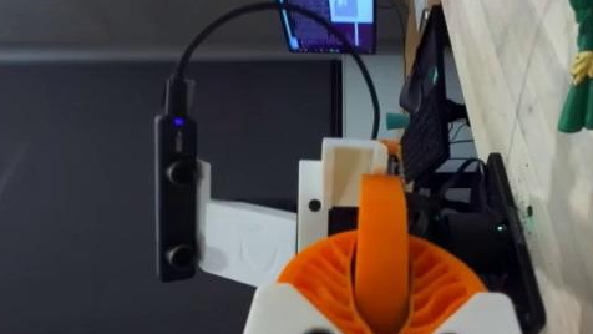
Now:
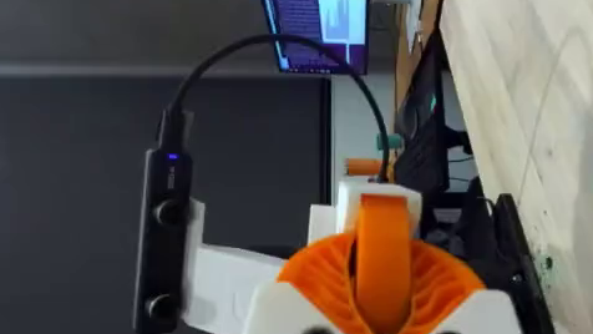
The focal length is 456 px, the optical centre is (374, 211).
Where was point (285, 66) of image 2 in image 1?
[295, 46]
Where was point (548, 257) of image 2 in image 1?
[529, 206]
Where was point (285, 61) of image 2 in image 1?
[295, 41]
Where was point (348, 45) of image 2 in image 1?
[356, 24]
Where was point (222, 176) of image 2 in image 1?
[236, 157]
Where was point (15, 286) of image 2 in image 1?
[41, 264]
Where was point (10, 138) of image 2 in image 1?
[32, 122]
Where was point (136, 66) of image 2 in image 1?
[150, 50]
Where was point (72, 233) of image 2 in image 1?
[94, 213]
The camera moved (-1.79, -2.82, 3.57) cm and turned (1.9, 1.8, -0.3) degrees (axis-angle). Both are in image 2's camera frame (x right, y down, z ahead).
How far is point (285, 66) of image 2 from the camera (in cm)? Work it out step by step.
Match in image 1: (295, 46)
Lens distortion: small
With the camera's turn undone = (295, 46) rotated by (-1.9, -1.8, 0.3) degrees = (282, 62)
Parallax in y = 62 - 66 = -4 px, too small to triangulate
Depth by eye ≈ 161.8 cm
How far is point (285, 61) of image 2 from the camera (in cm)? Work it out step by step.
Match in image 1: (295, 41)
Lens distortion: small
With the camera's turn undone = (295, 41) rotated by (-1.9, -1.8, 0.3) degrees = (282, 57)
Parallax in y = 57 - 61 = -4 px, too small to triangulate
Depth by eye ≈ 161.7 cm
